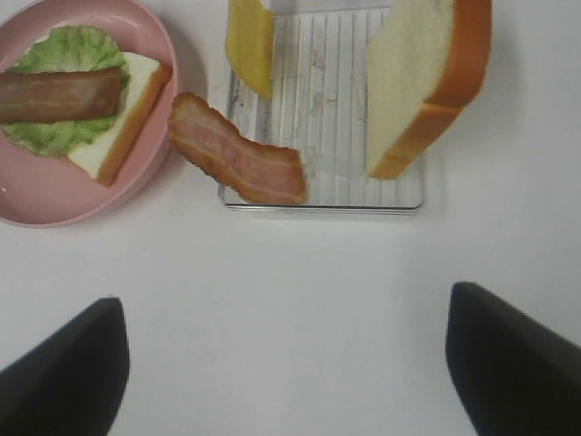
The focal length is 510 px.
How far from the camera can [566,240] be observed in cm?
33.4

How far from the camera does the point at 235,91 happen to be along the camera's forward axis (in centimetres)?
40.5

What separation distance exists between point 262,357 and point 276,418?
3.9 cm

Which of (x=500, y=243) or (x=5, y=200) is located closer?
(x=500, y=243)

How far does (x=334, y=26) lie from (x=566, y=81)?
17.4cm

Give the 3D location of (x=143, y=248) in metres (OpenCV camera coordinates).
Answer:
(-0.113, 0.024, 0.388)

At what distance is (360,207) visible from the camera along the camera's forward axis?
36.1cm

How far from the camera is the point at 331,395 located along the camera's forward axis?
33.7 centimetres

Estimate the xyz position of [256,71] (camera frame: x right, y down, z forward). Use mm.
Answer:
(-26, -112, 382)

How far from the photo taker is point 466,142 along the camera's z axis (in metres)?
0.362

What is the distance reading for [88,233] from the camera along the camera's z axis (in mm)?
399

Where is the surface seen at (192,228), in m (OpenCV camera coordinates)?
(-0.075, 0.008, 0.384)

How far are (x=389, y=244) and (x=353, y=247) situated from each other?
0.025m

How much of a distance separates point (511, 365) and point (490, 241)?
0.265 metres

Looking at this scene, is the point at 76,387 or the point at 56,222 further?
the point at 56,222

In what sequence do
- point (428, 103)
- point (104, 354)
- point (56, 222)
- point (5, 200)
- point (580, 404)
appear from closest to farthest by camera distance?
point (580, 404), point (104, 354), point (428, 103), point (56, 222), point (5, 200)

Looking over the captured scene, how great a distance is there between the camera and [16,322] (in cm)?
39.2

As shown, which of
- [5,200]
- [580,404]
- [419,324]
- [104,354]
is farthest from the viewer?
[5,200]

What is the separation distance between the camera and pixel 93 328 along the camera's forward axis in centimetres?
10.1

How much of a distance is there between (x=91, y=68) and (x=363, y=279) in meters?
0.272

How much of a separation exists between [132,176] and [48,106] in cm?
8.8

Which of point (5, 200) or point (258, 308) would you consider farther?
point (5, 200)

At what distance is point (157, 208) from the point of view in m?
0.394
